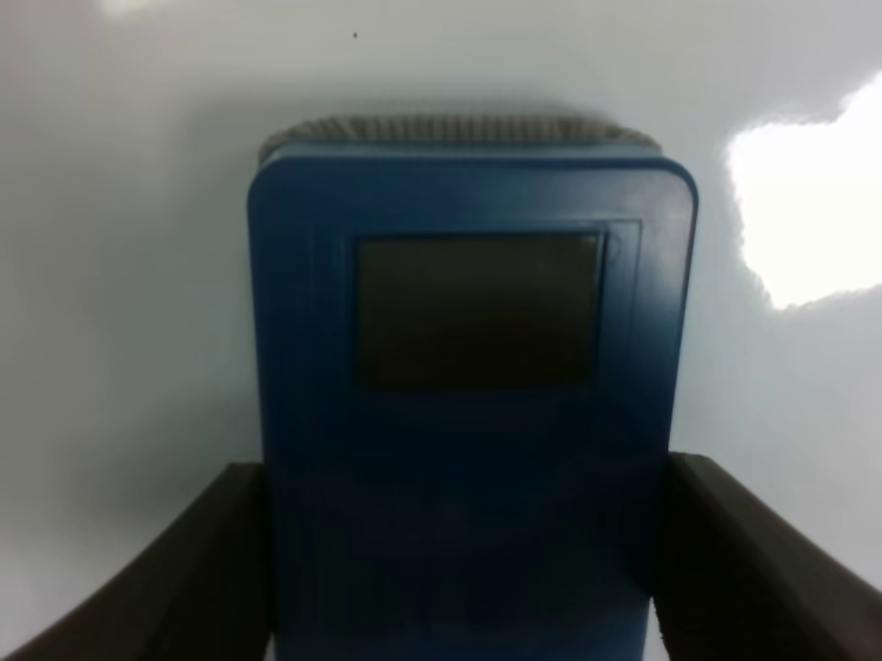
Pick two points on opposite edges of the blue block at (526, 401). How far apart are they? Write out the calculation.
Physical size ~ 5.2 cm
Endpoints: (262, 401), (671, 401)
Apparent size = 671 - 262 = 409 px
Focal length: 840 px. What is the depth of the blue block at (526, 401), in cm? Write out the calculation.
Depth = focal length * physical size / apparent size = 840 * 5.2 / 409 = 10.7 cm
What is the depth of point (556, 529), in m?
0.11
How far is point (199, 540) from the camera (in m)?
0.10
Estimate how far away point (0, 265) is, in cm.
12.2
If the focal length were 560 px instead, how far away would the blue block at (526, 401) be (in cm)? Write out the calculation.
Depth = focal length * physical size / apparent size = 560 * 5.2 / 409 = 7.1 cm
